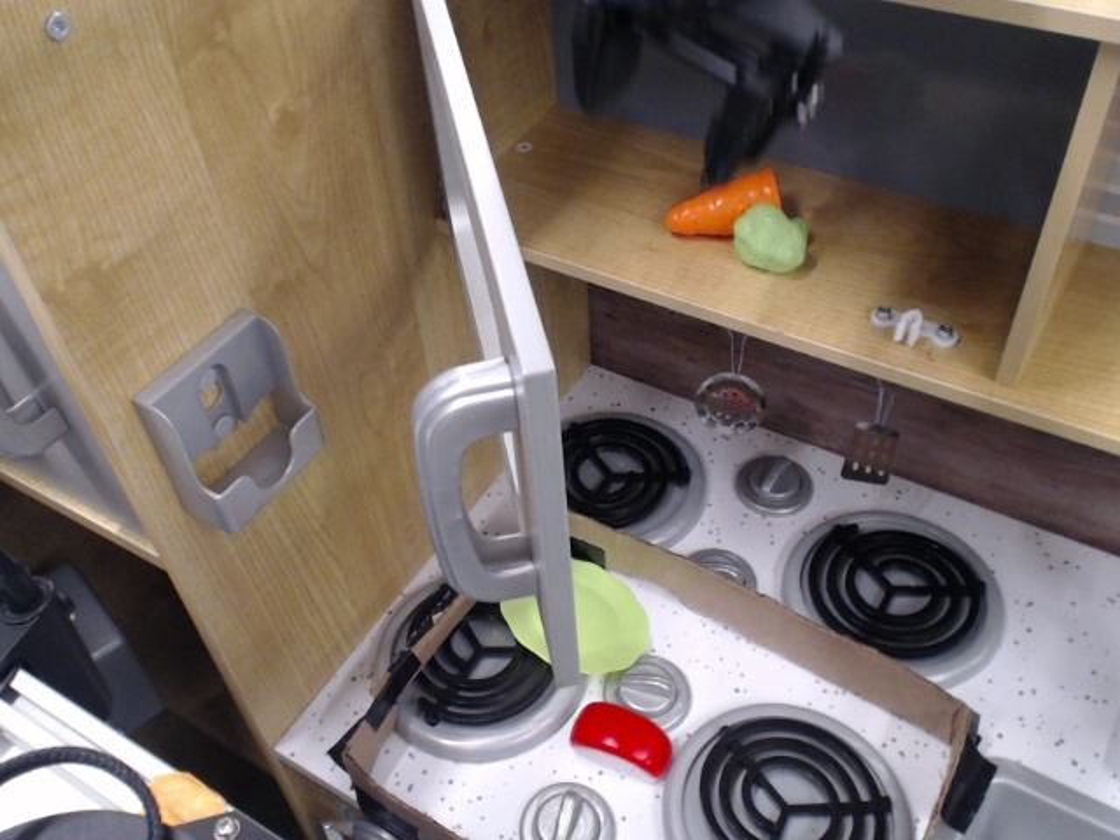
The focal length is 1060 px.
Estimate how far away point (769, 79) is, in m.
0.341
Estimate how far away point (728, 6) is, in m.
0.337
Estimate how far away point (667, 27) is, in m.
0.360
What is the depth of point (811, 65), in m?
0.335
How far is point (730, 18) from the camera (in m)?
0.335
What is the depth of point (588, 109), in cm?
39.8
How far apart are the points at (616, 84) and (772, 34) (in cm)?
8.4
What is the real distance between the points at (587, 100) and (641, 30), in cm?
3.6
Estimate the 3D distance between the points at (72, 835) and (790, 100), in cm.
30.1
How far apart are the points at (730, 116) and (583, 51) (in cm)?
6.3
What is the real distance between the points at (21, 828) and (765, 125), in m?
0.304
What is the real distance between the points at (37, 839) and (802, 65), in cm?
31.3
